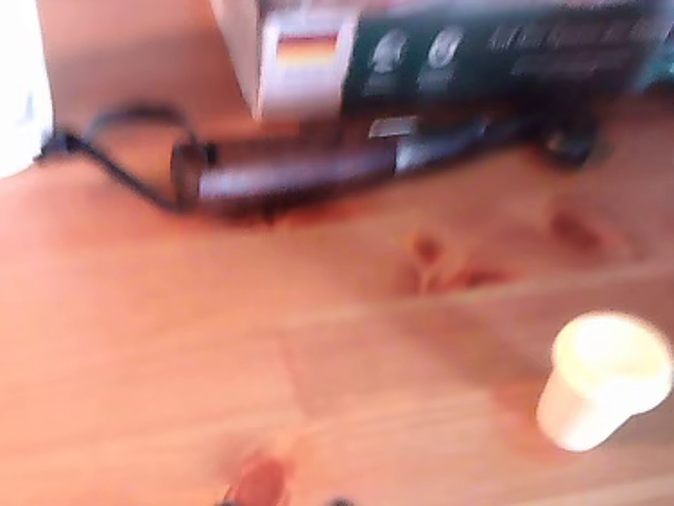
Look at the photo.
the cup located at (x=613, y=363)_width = 4.9 centimeters.
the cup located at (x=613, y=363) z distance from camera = 26.8 centimeters.
